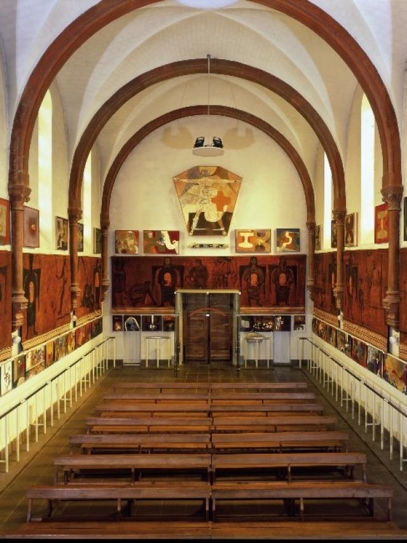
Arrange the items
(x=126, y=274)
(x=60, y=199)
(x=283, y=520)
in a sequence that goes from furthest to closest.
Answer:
(x=126, y=274) > (x=60, y=199) > (x=283, y=520)

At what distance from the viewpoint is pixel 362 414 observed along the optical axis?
1288 cm

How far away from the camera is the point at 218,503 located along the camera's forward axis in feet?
25.6

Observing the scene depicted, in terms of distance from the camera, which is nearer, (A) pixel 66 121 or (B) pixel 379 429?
(B) pixel 379 429

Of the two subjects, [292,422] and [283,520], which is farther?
[292,422]

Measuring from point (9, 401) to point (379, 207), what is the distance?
893 cm

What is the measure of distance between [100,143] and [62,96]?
14.9ft

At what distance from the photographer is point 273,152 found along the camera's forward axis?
20.4m

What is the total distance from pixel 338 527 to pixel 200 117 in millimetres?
16834

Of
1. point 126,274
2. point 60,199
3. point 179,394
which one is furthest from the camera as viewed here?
point 126,274

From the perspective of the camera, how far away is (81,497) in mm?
6824

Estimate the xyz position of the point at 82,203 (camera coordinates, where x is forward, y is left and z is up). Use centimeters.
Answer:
(1705, 389, 219)

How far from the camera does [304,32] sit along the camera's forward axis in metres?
12.9

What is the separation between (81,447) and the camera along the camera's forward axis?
8.92 meters

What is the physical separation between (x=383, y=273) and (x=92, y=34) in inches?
317

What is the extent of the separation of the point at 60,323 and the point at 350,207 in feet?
28.2

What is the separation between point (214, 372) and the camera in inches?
717

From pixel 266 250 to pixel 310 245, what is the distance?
5.69 ft

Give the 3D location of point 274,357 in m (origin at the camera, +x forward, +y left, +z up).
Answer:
(20.20, -2.70, -3.25)

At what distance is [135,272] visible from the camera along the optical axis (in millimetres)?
20094

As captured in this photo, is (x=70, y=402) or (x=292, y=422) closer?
(x=292, y=422)

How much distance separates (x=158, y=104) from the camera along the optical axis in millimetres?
19031

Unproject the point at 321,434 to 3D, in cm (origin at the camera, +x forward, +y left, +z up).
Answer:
(882, -196, -271)
